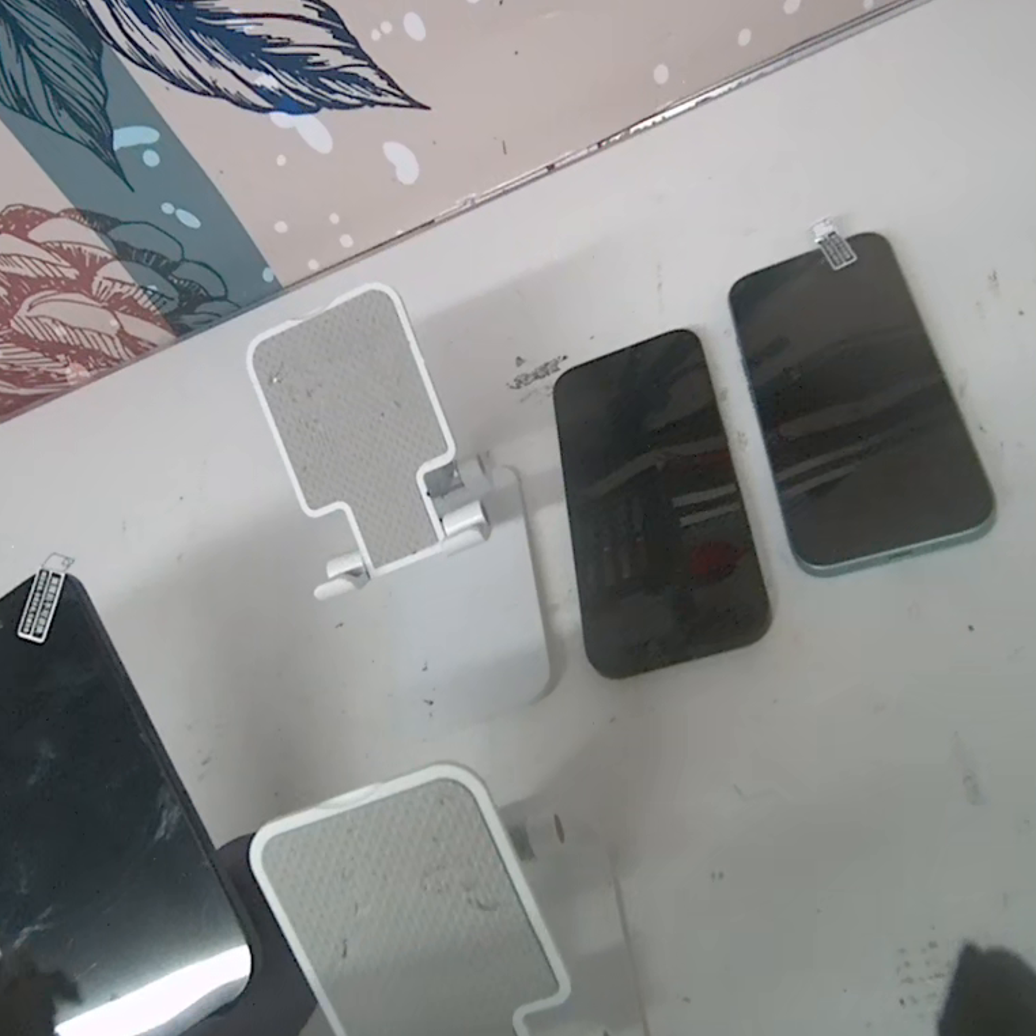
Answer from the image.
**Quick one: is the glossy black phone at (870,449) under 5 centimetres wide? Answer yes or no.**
no

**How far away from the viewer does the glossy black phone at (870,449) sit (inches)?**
~13.7 inches

